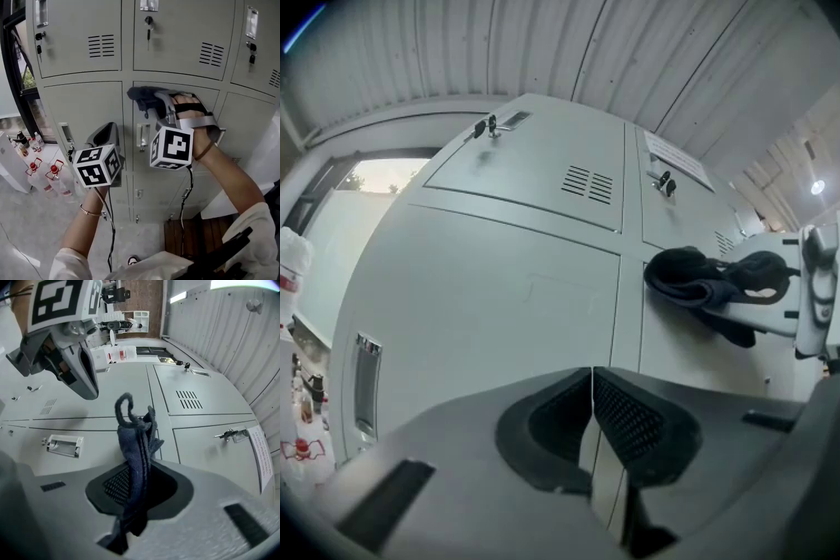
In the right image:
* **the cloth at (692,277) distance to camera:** 11.7cm
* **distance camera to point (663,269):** 13.4cm
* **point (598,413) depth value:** 9.2cm
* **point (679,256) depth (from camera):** 12.1cm
